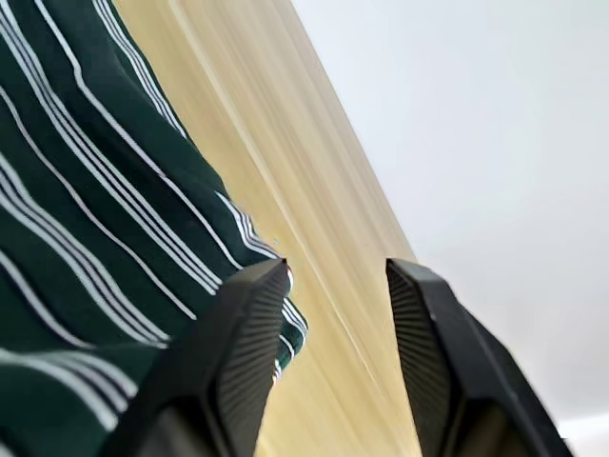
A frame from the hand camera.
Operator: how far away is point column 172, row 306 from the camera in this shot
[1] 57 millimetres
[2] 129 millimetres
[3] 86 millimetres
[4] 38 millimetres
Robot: 2
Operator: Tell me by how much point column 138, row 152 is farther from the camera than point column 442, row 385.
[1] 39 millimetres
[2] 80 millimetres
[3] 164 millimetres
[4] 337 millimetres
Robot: 2
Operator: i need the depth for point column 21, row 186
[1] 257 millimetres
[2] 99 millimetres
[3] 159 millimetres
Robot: 2
